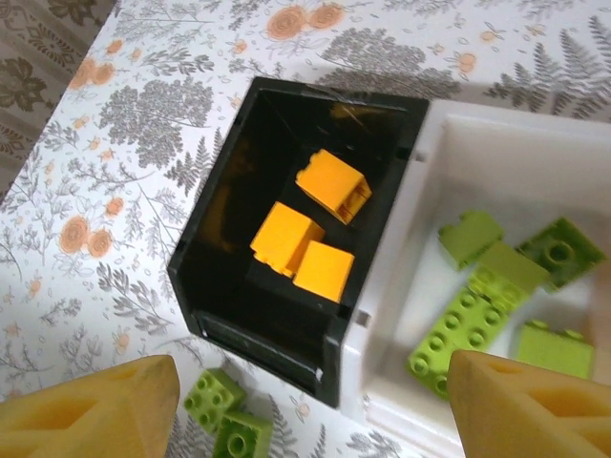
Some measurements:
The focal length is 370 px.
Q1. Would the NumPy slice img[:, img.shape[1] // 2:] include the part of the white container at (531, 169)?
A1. yes

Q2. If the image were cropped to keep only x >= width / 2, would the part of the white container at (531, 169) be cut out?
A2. no

